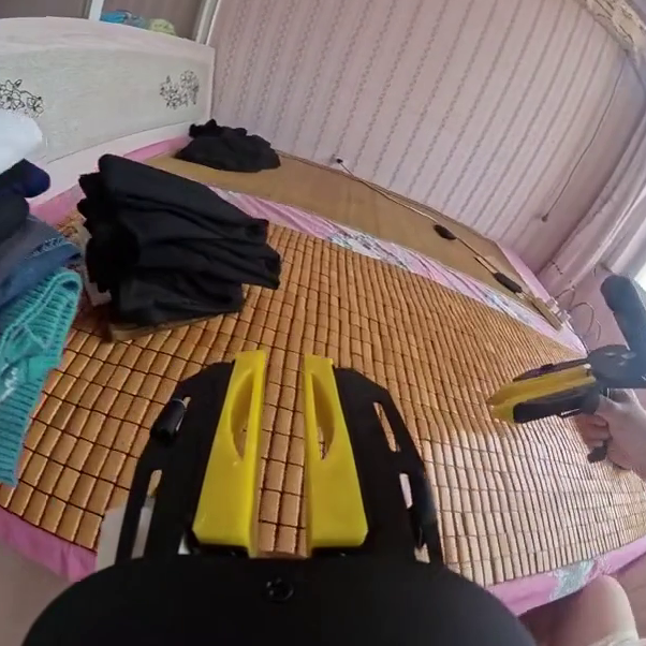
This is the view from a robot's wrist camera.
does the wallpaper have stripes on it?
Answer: yes, it's striped
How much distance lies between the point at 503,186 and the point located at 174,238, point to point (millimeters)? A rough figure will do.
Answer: 2297 mm.
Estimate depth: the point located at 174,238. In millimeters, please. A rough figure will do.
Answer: 391 mm.
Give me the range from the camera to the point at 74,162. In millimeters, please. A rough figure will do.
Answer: 715 mm.
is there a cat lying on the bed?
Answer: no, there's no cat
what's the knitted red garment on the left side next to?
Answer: the knitted garment there is teal, not red; it's by the folded black clothes
